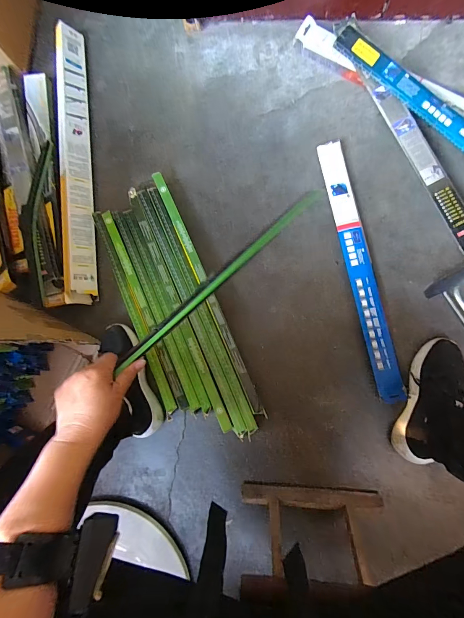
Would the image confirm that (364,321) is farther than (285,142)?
No

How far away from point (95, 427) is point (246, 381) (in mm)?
334

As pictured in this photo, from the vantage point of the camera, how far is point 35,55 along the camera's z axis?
31.92 inches

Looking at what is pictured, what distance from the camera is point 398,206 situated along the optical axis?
0.68m

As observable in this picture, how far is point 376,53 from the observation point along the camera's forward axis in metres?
0.65

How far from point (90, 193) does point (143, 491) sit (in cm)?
68.0

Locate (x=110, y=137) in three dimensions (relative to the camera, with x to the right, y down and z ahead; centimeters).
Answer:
(-29.7, -41.9, 74.9)

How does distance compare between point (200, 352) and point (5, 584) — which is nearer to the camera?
point (5, 584)

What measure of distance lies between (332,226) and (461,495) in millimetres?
593

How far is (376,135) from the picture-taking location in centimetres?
69.9

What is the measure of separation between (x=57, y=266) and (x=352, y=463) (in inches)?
30.11

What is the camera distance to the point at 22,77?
744mm

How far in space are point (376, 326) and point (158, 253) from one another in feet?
1.59

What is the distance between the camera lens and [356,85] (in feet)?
2.35

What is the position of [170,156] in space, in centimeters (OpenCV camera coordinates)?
(-14.8, -36.9, 74.0)

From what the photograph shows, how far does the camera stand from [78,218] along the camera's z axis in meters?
0.70

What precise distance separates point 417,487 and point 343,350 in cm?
30.4

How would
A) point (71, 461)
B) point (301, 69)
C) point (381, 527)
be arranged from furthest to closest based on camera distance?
point (301, 69) → point (381, 527) → point (71, 461)

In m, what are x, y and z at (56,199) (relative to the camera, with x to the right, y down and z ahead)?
(-0.409, -0.256, 0.719)

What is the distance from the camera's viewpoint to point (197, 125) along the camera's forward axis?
0.74 meters

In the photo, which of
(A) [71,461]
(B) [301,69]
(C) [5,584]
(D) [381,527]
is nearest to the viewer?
(C) [5,584]

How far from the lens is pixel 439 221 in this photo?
2.141ft

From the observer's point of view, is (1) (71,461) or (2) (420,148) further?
(2) (420,148)
